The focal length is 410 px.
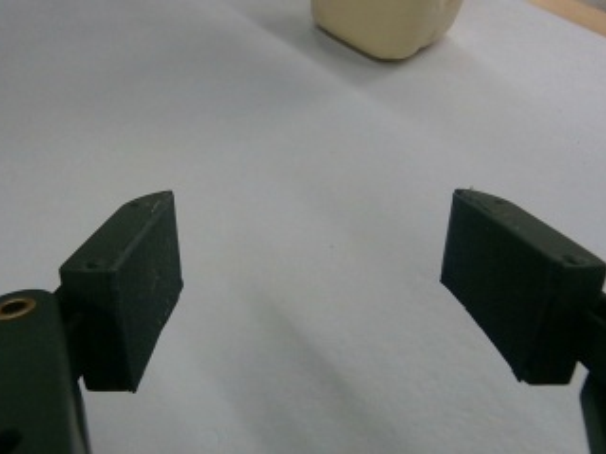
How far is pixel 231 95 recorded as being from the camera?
24.0cm

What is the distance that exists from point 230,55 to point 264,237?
0.144 meters

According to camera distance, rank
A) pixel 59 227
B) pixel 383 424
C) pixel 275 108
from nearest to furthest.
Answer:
pixel 383 424
pixel 59 227
pixel 275 108

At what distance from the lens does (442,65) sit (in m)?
0.282

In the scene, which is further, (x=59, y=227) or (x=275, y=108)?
(x=275, y=108)

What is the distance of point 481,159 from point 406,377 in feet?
0.439

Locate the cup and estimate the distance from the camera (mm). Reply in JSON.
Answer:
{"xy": [385, 23], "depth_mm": 251}

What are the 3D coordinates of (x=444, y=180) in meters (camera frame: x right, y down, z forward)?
(0.072, -0.024, 0.216)

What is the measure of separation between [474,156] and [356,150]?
6.6 cm

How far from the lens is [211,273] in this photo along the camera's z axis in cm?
16.9

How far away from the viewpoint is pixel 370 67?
0.273 meters

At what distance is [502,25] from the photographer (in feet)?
1.066

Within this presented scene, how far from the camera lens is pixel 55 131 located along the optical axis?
0.208 m

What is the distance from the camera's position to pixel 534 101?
0.267m

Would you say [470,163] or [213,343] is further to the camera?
[470,163]

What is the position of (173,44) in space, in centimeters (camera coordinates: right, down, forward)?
(-8.6, -12.0, 26.6)

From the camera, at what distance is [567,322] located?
0.076 metres

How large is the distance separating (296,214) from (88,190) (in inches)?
3.87
